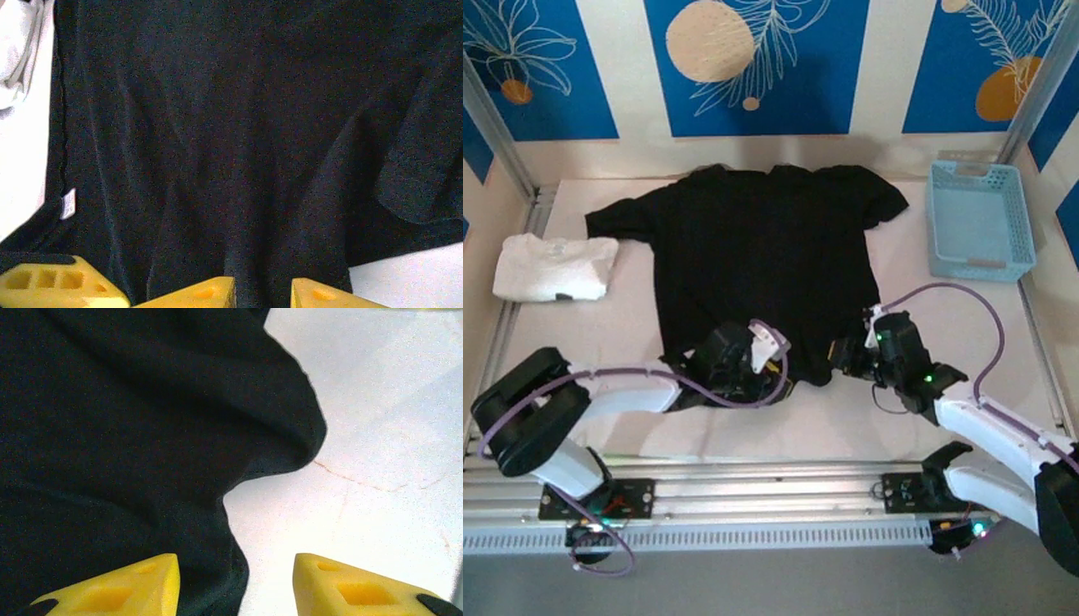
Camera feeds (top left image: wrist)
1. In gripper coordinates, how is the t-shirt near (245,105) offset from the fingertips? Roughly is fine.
1 cm to the left, then 2 cm up, then 13 cm forward
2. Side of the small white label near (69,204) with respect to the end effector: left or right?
left
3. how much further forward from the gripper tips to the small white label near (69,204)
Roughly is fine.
21 cm
